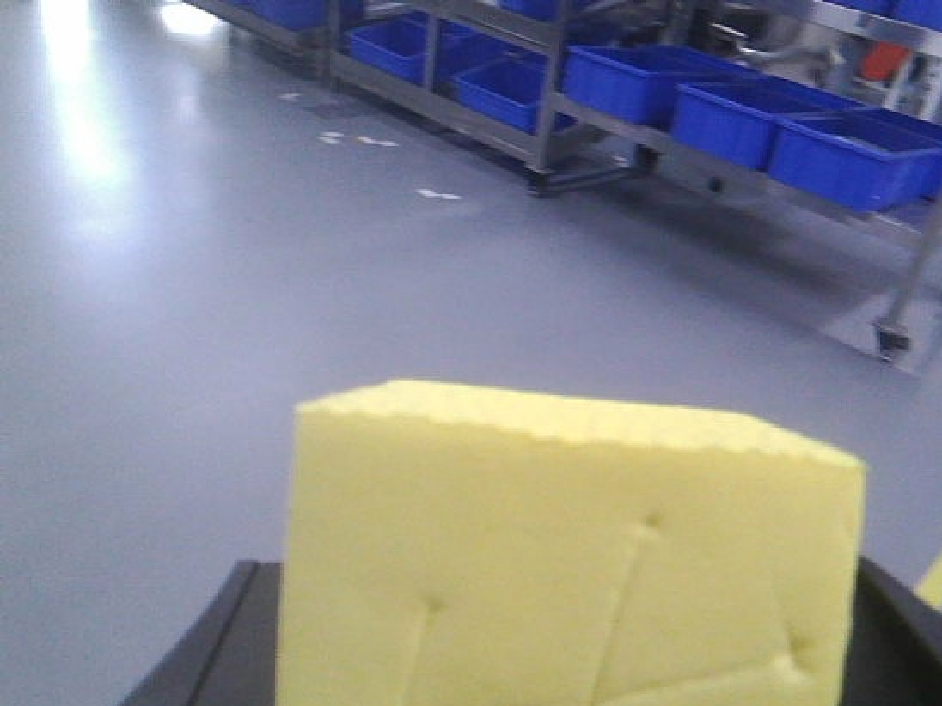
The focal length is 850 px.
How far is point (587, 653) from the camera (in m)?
0.083
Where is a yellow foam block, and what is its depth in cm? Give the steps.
Pixel: (571, 533)
Edges: (282, 595), (849, 645)
Size in pixels = √((849 - 282)² + (645 - 595)²) = 569 px
Physical size ≈ 5.8 cm
Depth = focal length × physical size / size in pixels = 850 × 5.8 / 569 = 8.7 cm
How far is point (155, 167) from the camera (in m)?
2.810
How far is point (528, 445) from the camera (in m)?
0.080
